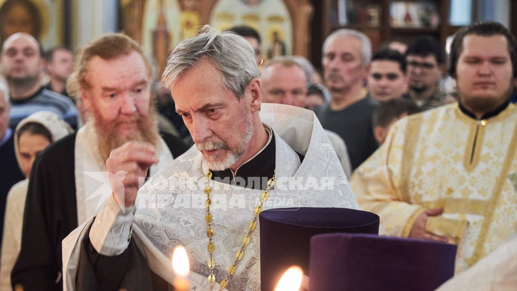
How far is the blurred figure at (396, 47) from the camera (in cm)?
589.8
